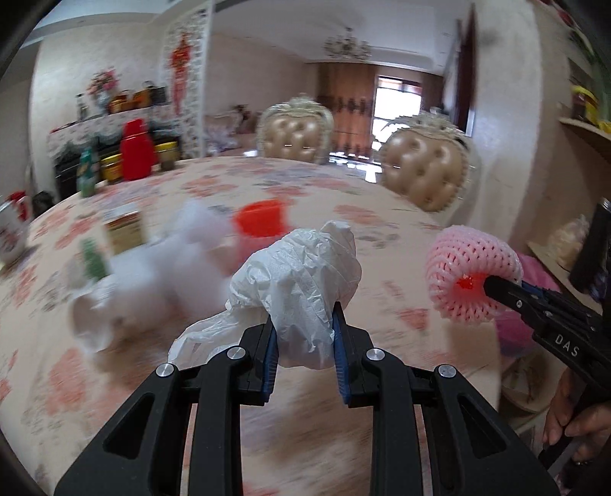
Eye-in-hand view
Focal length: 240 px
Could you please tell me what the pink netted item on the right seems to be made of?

It seems to be made of soft foam netting.

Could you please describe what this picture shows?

A black gripper holds a crumpled white item over a table with a floral covering, while a second gripper on the right holds a pink netted item, with tufted chairs and a bright doorway in the background.

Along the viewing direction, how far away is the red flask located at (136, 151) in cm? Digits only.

64.8

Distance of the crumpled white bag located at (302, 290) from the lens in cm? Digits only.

11.0

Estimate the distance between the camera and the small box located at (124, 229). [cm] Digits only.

21.1

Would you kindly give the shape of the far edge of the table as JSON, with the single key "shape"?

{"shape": "curved"}

